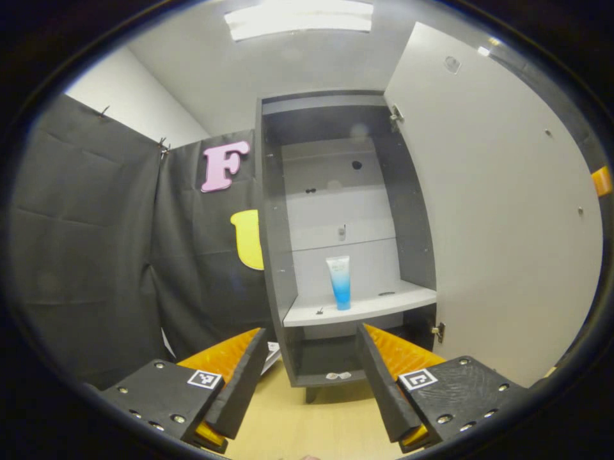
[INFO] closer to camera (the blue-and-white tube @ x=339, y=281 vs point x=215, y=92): the blue-and-white tube @ x=339, y=281
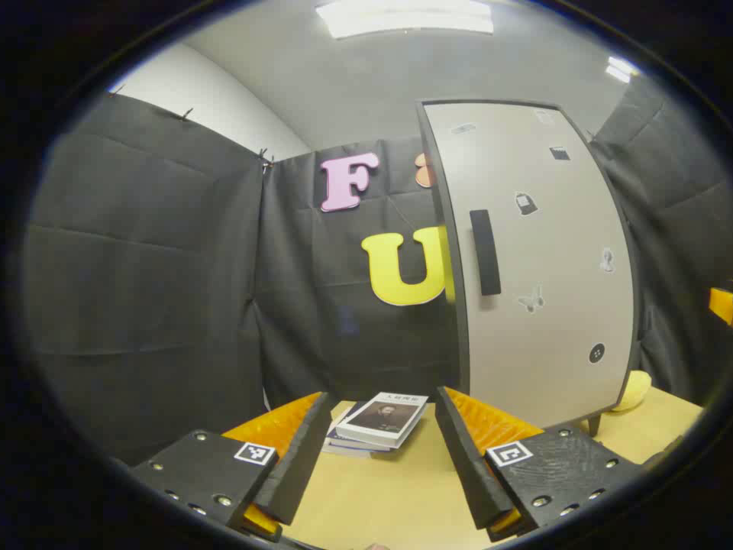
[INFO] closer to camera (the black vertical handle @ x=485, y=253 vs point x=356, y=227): the black vertical handle @ x=485, y=253
